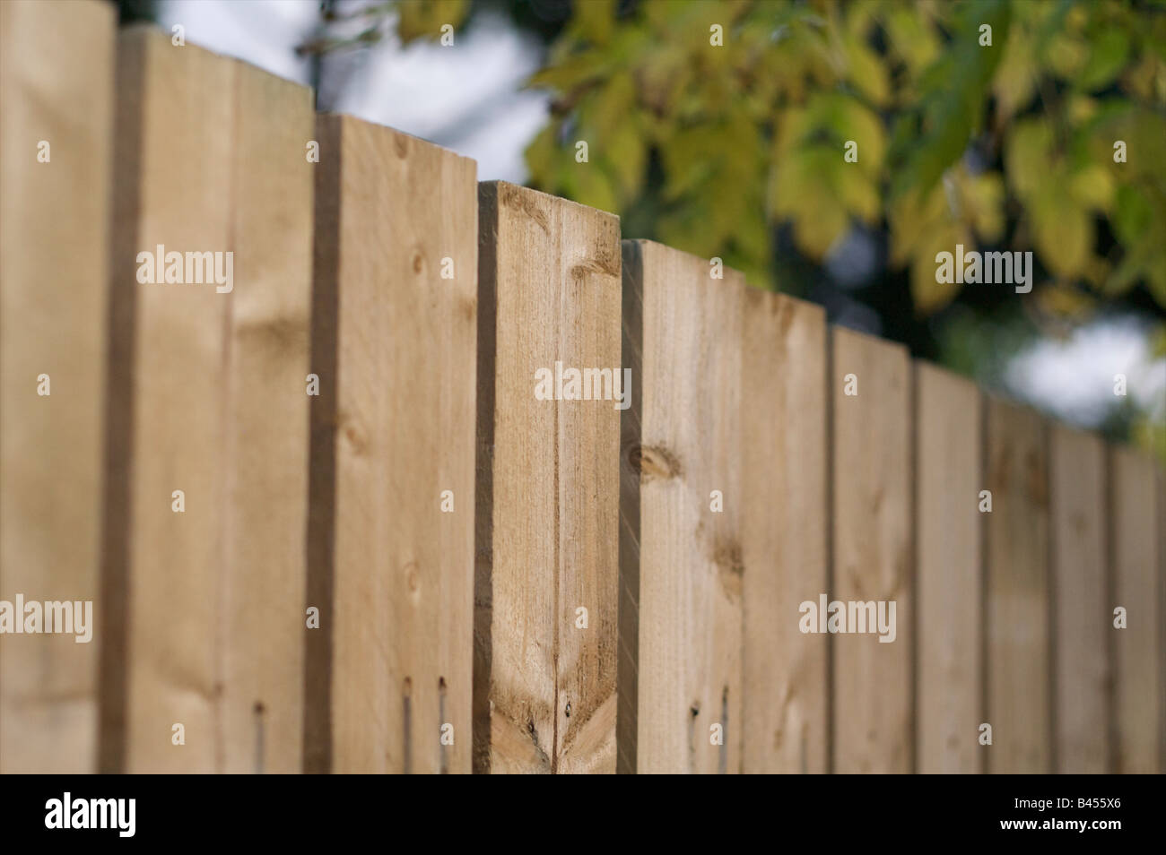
**Question:** please estimate depth for the surface at (600, 329)
Report lengths in cm. Return JSON.
**Answer:** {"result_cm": 98.4}

**Question:** the depth at the vertical fence plank at (166, 407)? Report lengths in cm. Return JSON.
**Answer:** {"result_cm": 73.9}

**Question:** is the surface at (482, 478) closer than 200 cm to the camera
Return JSON.
**Answer:** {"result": true}

**Question:** Estimate the camera's range to the surface at (625, 689). Report lengths in cm. Return JSON.
**Answer:** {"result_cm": 99.4}

**Question:** In this picture, how far from the camera is the surface at (20, 682)? Report lengths in cm. Return JSON.
**Answer:** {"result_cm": 69.1}

**Question:** Could you work out the distance between the vertical fence plank at (166, 407) and the surface at (482, 478)? Report lengths in cm. Return JSON.
**Answer:** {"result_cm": 21.1}

